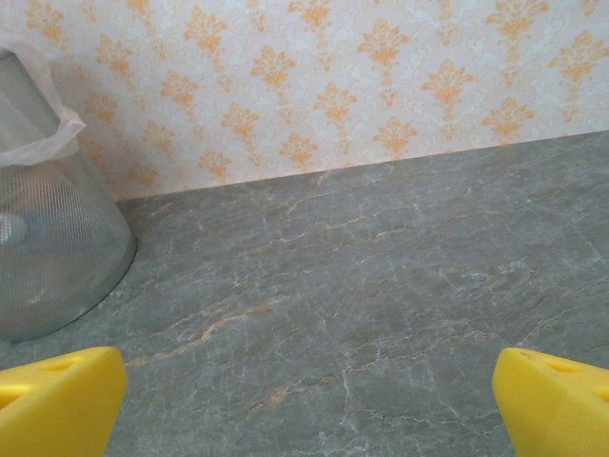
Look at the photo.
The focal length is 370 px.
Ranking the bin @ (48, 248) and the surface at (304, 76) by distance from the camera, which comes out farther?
The surface at (304, 76)
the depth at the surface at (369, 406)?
293 millimetres
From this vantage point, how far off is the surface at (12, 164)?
344 millimetres
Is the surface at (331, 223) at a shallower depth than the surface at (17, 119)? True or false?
False
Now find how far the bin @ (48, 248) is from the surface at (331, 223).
326 millimetres
